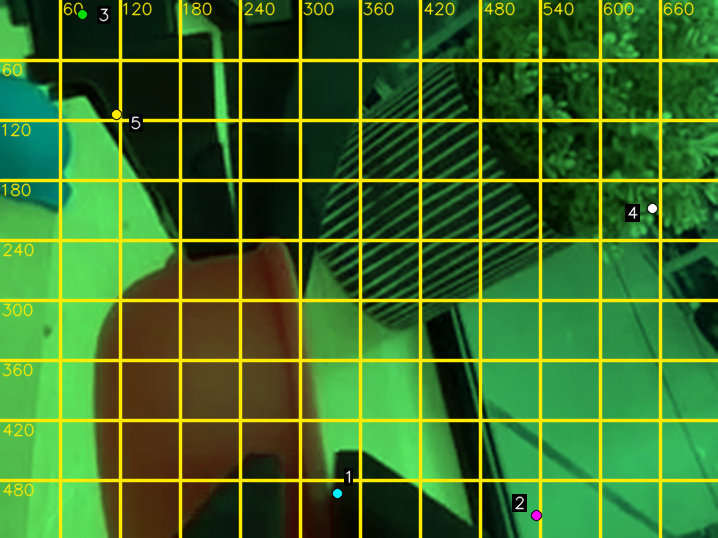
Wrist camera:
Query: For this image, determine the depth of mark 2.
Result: 289.8 centimeters
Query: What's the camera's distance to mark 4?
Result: 47.7 centimeters
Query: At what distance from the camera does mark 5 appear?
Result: 14.6 centimeters
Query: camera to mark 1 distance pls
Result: 9.5 centimeters
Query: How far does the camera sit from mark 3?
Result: 13.9 centimeters
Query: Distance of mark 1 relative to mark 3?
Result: 9.0 centimeters
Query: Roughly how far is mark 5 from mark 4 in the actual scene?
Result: 38.0 centimeters
